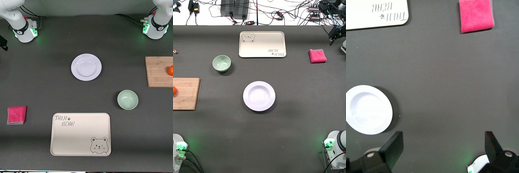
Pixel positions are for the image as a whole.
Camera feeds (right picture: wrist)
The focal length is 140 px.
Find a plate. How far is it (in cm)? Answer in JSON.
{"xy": [367, 109], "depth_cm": 61.1}
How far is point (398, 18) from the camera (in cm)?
53.6
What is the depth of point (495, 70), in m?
0.556
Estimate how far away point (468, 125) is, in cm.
60.7
